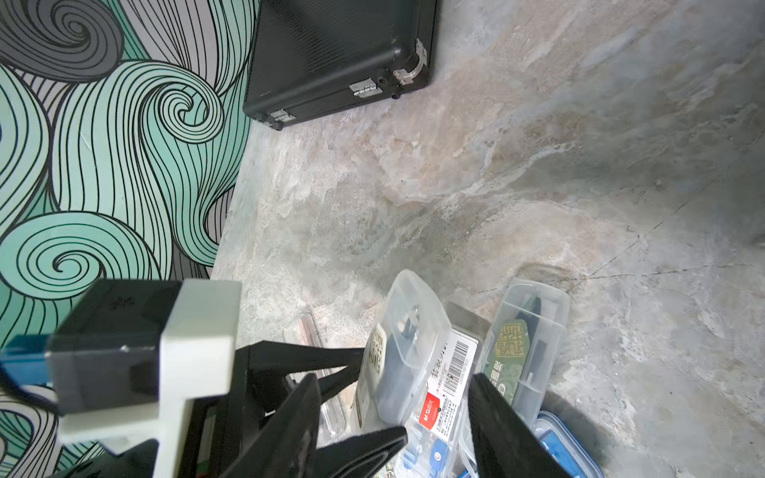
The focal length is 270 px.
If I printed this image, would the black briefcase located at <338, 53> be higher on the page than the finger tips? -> Yes.
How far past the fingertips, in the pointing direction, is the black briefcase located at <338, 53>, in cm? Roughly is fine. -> Approximately 28 cm.
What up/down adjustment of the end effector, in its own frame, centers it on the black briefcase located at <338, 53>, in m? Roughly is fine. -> Shift 0.12 m up.
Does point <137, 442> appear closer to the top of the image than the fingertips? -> No.
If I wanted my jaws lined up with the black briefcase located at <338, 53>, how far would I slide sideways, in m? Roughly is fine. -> My estimate is 0.06 m to the left.
